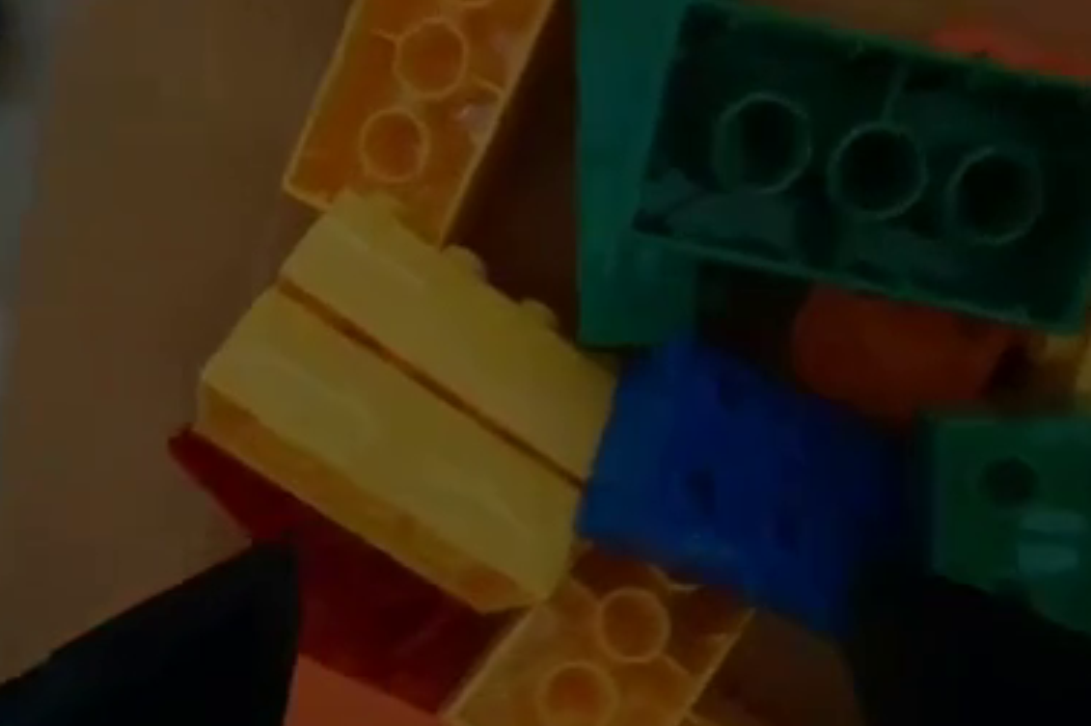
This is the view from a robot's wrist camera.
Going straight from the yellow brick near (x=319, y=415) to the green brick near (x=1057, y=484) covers 10.8cm.
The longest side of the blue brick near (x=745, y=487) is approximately 4.8cm.
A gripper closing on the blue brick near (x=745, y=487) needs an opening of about 3.3cm.
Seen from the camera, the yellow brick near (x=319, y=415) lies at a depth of 15.0cm.
